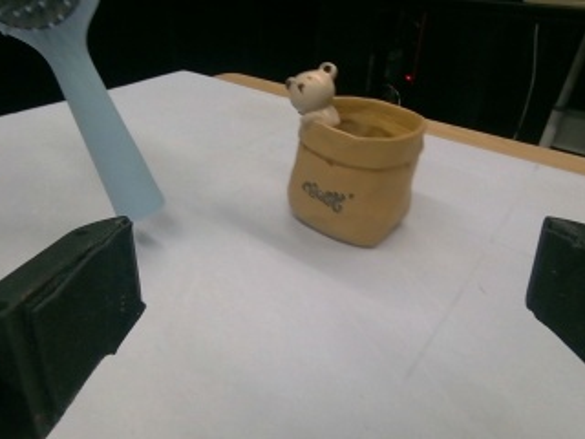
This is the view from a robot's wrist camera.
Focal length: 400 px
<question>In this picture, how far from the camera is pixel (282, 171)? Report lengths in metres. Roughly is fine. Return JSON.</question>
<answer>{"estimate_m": 0.35}</answer>
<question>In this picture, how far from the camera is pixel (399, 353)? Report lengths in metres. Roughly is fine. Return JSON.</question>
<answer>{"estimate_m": 0.19}</answer>
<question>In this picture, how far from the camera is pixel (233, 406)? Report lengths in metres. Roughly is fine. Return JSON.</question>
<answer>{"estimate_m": 0.17}</answer>
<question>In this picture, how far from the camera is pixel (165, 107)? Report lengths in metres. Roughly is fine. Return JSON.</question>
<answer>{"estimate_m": 0.47}</answer>
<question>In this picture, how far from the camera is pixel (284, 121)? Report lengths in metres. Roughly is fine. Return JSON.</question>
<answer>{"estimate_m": 0.44}</answer>
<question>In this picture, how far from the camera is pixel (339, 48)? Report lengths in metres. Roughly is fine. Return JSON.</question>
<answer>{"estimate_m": 1.47}</answer>
